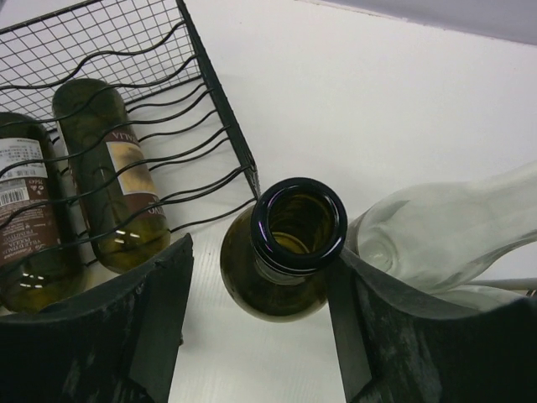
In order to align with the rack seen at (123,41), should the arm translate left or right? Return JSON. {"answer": "left"}
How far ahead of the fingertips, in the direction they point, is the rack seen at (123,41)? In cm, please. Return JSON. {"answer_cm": 38}
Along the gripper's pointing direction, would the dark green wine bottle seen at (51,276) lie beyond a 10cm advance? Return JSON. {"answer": false}
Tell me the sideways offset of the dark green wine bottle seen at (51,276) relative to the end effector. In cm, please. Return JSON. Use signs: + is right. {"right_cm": -20}
